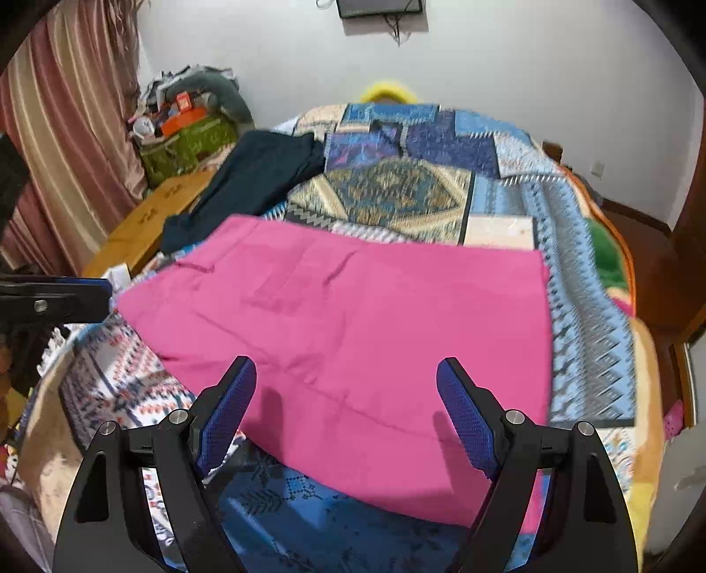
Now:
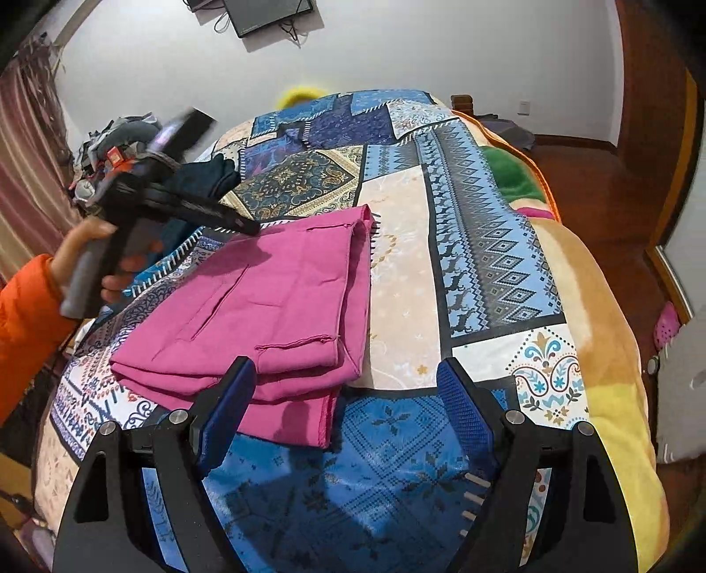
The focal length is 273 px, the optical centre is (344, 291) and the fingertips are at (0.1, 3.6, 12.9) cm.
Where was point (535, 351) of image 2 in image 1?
[611, 447]
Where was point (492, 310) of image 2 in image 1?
[589, 404]
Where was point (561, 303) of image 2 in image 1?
[635, 409]
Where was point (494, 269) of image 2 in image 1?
[597, 365]
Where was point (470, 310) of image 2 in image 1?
[572, 399]
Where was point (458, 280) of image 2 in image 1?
[568, 366]
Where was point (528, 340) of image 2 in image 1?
[608, 437]
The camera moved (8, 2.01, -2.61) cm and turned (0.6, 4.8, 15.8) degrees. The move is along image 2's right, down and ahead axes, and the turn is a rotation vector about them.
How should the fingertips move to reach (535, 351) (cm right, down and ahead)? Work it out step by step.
Same point in image 1: (611, 447)
Lens distortion: too large to triangulate
Depth by eye ≈ 13.3 cm
Right of the camera ≈ 11.6 cm
Down from the camera ≈ 3.6 cm
Offset = (right, down, depth) − fingertips = (11.6, 3.6, 13.3) − (0.1, 3.6, 12.9) = (11.5, 0.0, 0.4) cm
Between the fingers? no
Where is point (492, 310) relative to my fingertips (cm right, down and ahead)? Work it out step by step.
Same point in image 1: (589, 404)
Lens distortion: too large to triangulate
Depth by eye ≈ 16.1 cm
Right of the camera ≈ 9.7 cm
Down from the camera ≈ 1.3 cm
Offset = (right, down, depth) − fingertips = (9.7, 1.3, 16.1) − (0.1, 3.6, 12.9) = (9.6, -2.3, 3.2) cm
Between the fingers? no
